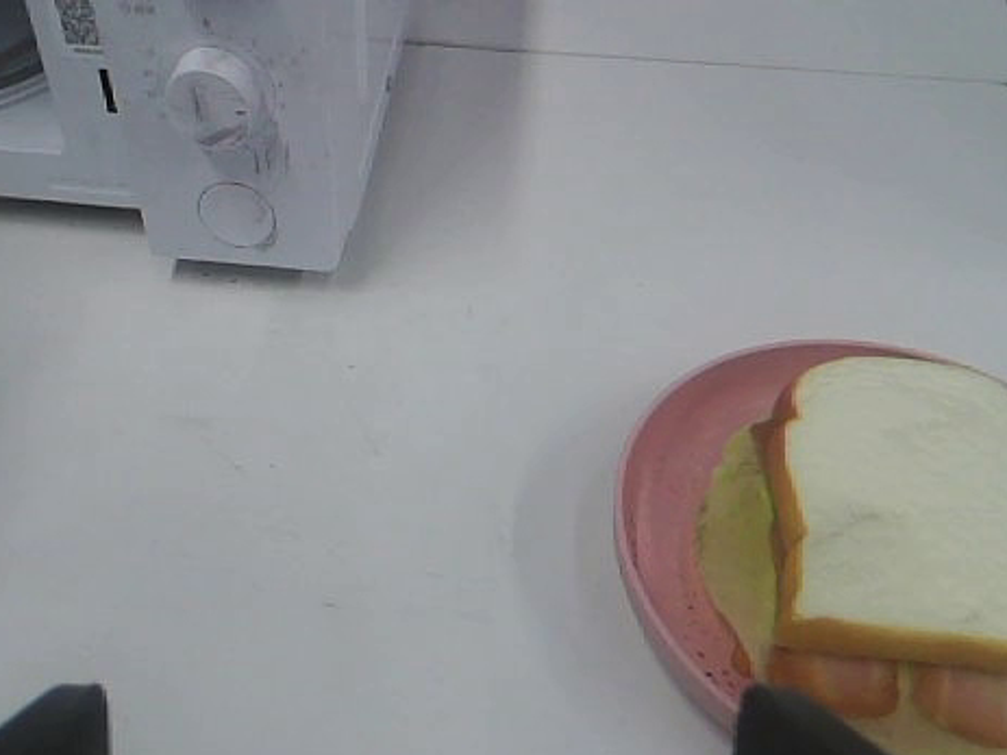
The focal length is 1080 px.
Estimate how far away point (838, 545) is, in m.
0.379
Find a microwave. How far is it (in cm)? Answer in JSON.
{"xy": [220, 118], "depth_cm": 44.5}
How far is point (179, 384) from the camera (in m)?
0.498
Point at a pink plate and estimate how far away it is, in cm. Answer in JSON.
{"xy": [675, 444], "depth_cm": 45.3}
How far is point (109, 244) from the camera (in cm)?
56.0
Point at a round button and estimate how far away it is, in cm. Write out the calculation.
Pixel: (235, 212)
Endpoints: (210, 188), (266, 243)
Size in pixels = √((266 − 210)² + (243 − 188)²) = 78 px
Physical size ≈ 3.5 cm
Depth = focal length × physical size / size in pixels = 1080 × 3.5 / 78 = 48.5 cm
